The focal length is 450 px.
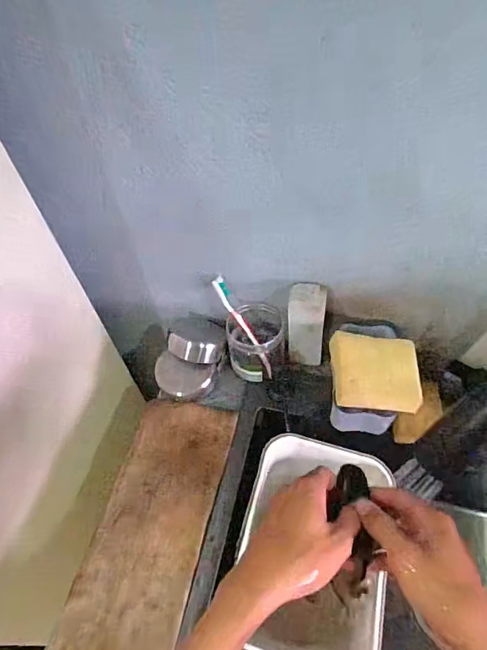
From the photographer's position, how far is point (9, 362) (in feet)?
2.080

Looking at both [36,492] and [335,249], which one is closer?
[335,249]

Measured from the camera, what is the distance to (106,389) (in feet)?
2.742

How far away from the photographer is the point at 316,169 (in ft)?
1.723

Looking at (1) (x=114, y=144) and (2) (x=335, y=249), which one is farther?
(2) (x=335, y=249)

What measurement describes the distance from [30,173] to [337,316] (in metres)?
0.460

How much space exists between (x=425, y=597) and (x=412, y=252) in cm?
37.8

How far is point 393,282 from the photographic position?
61.1 cm

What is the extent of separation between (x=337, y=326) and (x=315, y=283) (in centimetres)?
9.0

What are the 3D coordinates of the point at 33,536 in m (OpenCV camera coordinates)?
(-0.327, 0.329, 0.697)

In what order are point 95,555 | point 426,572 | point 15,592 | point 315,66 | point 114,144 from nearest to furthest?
point 426,572 < point 315,66 < point 114,144 < point 95,555 < point 15,592

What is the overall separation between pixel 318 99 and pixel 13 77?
0.316m

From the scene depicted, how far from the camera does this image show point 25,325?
65.5 centimetres

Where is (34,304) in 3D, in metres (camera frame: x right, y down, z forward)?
(-0.309, -0.030, 0.660)

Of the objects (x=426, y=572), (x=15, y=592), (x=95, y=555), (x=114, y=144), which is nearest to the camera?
(x=426, y=572)

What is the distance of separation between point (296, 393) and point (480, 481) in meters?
0.312

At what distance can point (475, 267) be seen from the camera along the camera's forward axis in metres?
0.537

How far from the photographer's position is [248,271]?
66.1 cm

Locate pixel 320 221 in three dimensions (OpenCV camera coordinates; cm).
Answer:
(9.9, -13.2, 57.3)

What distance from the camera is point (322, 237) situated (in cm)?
59.1

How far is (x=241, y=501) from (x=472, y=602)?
0.347m

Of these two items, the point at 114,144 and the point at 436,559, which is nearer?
the point at 436,559

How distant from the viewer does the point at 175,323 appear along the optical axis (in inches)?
32.25
